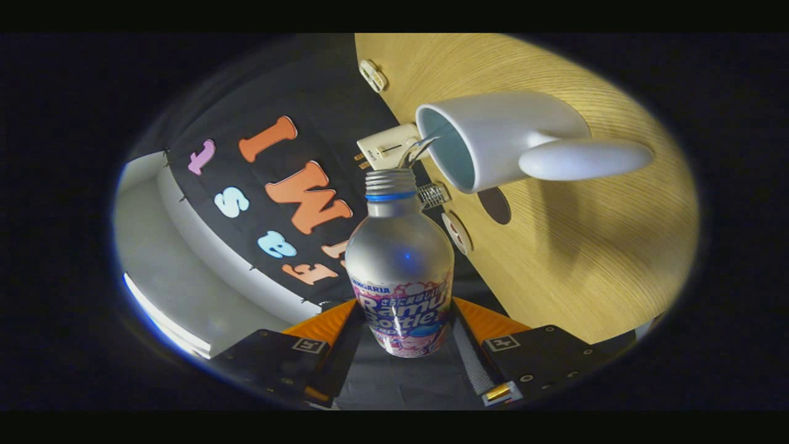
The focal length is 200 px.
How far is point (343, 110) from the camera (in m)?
0.61
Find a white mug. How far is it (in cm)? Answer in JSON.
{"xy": [516, 137], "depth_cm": 8.4}
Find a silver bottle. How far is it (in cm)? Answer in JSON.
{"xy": [398, 251], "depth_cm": 9.9}
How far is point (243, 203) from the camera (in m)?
0.79
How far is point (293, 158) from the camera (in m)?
0.71
